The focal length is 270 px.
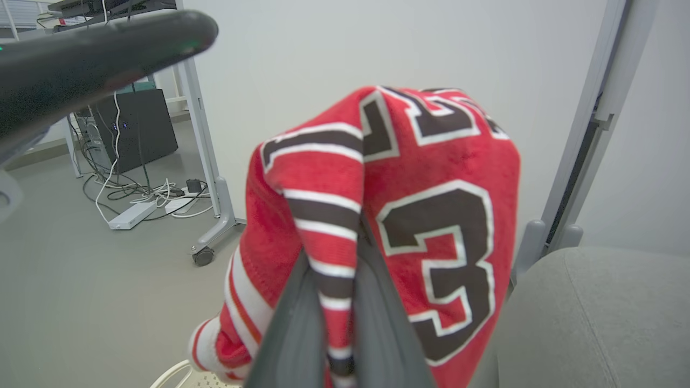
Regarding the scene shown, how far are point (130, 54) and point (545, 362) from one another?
45.7cm

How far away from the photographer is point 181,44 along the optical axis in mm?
96

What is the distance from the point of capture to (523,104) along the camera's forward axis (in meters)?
0.55

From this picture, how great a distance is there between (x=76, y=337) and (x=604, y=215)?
1330 millimetres

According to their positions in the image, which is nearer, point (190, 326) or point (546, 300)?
point (546, 300)

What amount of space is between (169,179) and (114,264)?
80.2 centimetres

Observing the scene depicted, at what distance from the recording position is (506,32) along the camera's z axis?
503mm

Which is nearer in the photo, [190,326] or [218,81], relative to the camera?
[190,326]

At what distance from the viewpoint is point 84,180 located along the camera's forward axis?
5.036 feet

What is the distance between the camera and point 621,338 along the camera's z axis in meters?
0.25

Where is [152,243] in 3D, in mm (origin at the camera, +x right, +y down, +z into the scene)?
(-724, 198, 991)

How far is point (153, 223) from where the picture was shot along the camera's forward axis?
3.666 ft

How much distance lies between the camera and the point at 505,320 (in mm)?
454

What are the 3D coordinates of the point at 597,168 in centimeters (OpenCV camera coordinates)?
(55.3, -5.1, 54.9)

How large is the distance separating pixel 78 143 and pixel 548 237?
7.357 ft

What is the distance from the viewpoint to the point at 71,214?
119.4cm

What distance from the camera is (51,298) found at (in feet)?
2.47

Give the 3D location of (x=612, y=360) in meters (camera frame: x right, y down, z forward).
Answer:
(0.262, 0.164, 0.237)

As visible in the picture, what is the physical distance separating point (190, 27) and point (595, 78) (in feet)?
2.27

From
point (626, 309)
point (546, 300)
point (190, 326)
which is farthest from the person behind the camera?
point (190, 326)

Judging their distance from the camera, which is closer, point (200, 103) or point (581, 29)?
point (581, 29)

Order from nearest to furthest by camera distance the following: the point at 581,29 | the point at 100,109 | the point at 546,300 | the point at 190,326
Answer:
the point at 546,300, the point at 581,29, the point at 190,326, the point at 100,109

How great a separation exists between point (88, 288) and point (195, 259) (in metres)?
0.33
